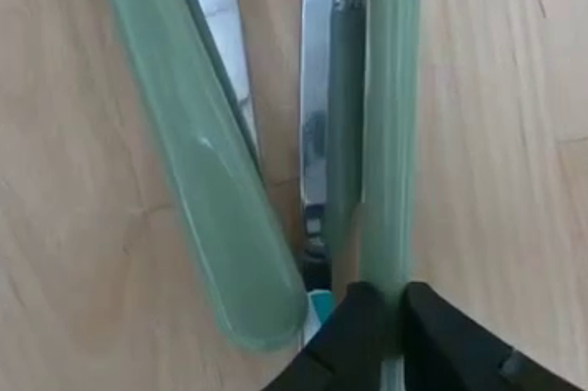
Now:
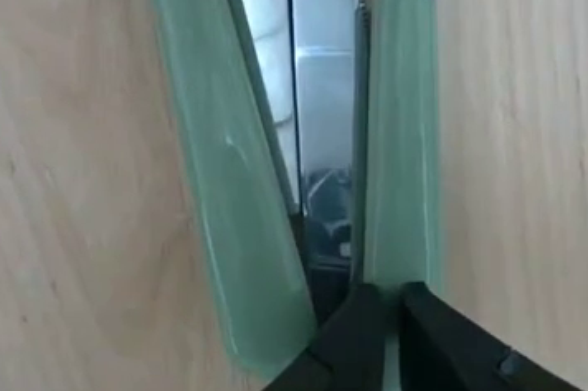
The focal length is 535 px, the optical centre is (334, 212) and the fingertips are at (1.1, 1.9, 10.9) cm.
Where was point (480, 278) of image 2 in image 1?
[434, 244]
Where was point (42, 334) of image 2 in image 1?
[7, 337]
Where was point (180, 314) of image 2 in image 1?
[147, 308]
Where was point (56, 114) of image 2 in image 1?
[4, 117]
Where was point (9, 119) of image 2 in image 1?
out of view
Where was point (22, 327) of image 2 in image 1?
out of view
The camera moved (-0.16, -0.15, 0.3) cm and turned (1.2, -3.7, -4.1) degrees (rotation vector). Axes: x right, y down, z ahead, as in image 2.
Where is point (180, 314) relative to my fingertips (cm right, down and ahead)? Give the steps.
In image 1: (147, 308)
Lens distortion: small
With the camera's turn undone = (147, 308) rotated by (-1.2, 3.7, 4.1) degrees = (178, 305)
Parallax in y = 305 - 314 = -9 px, too small to triangulate
Depth ≈ 10.1 cm
Right of the camera = (x - centre x) · depth / focal length = (180 - 334) · 10.1 / 535 = -2.9 cm
Down from the camera = (y - centre y) · depth / focal length = (314 - 212) · 10.1 / 535 = 1.9 cm
Offset = (right, down, depth) - fingertips = (-2.9, 1.9, 10.1) - (1.1, 1.9, 10.9) = (-4.0, 0.0, -0.8) cm
Would the fingertips close on that exact spot? maybe
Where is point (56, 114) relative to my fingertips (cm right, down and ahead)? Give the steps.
In image 1: (4, 117)
Lens distortion: small
With the camera's turn undone = (4, 117) rotated by (-1.2, 3.7, 4.1) degrees = (58, 111)
Parallax in y = 111 - 114 = -3 px, too small to triangulate
Depth ≈ 9.8 cm
Right of the camera = (x - centre x) · depth / focal length = (56 - 334) · 9.8 / 535 = -5.1 cm
Down from the camera = (y - centre y) · depth / focal length = (114 - 212) · 9.8 / 535 = -1.8 cm
Offset = (right, down, depth) - fingertips = (-5.1, -1.8, 9.8) - (1.1, 1.9, 10.9) = (-6.2, -3.7, -1.1) cm
Would the fingertips close on that exact spot? no
